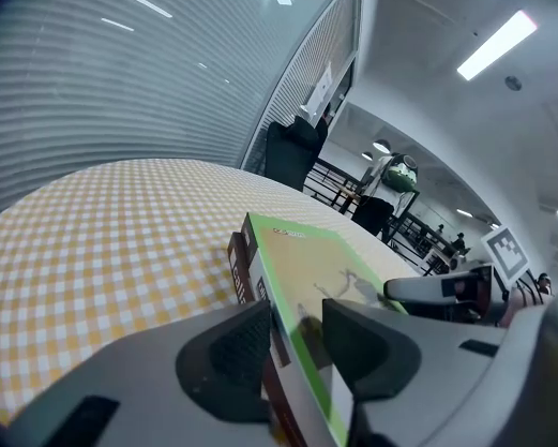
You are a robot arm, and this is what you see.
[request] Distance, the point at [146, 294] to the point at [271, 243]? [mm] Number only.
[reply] 129
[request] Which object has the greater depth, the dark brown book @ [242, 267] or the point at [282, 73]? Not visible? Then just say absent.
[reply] point at [282, 73]
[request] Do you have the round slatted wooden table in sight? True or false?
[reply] False.
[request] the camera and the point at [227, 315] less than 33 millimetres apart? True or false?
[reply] False.
